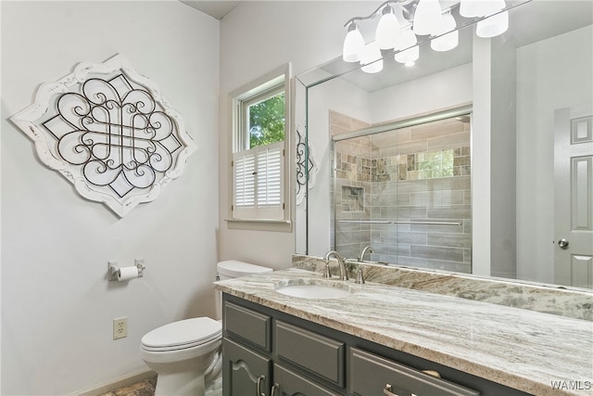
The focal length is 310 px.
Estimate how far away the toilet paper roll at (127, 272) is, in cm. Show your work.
Edge pixels: (117, 274), (138, 271)
True size ≈ 14.0 cm
Size in pixels = √((138 − 117)² + (274 − 271)²) = 21 px
Depth = focal length × true size ÷ size in pixels = 310 × 14.0 ÷ 21 = 206.7 cm
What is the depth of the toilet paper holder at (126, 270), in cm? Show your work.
Edge pixels: (107, 271), (145, 268)
True size ≈ 24.5 cm
Size in pixels = √((145 − 107)² + (271 − 268)²) = 38 px
Depth = focal length × true size ÷ size in pixels = 310 × 24.5 ÷ 38 = 199.9 cm
